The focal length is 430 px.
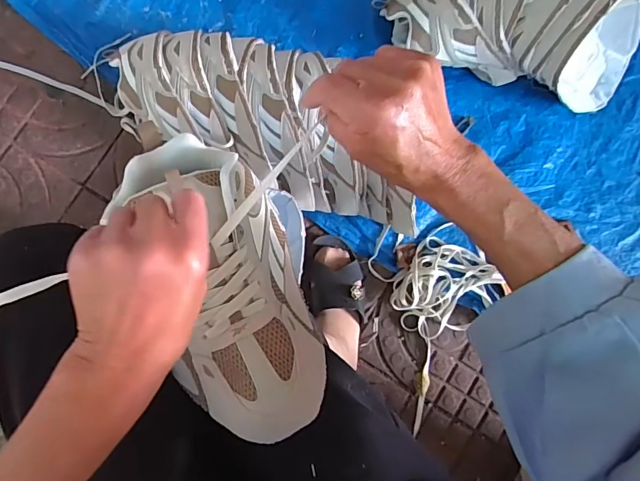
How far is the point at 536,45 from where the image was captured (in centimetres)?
65.7

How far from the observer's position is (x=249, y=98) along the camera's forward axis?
0.562 m

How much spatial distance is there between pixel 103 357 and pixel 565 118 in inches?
33.15

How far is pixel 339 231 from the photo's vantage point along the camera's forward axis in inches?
28.42

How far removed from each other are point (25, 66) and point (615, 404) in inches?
32.28

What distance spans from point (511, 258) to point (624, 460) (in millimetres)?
126

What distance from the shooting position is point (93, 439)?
0.671ft

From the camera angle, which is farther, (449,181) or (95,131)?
(95,131)

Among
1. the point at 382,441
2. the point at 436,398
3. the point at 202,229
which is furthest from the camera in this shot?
the point at 436,398

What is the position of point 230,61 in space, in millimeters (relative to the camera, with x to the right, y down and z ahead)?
(-117, -230, 545)

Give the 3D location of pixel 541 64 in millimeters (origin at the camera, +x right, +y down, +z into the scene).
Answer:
(323, -261, 680)

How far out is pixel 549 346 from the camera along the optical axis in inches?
11.68

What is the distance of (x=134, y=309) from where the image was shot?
0.209 m

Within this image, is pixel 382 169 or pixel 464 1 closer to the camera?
pixel 382 169

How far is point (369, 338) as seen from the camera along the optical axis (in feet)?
2.411

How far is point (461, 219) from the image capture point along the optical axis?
0.293 meters

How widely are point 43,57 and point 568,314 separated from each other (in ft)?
2.514

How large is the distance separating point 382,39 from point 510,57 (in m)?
0.206

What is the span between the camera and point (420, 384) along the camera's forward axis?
74.2 centimetres

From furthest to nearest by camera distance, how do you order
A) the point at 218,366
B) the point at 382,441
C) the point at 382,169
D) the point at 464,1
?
the point at 464,1
the point at 382,441
the point at 218,366
the point at 382,169

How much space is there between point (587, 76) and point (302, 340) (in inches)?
28.65

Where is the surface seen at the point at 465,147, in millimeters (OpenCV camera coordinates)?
(92, -60, 292)

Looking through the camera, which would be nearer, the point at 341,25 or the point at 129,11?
the point at 129,11
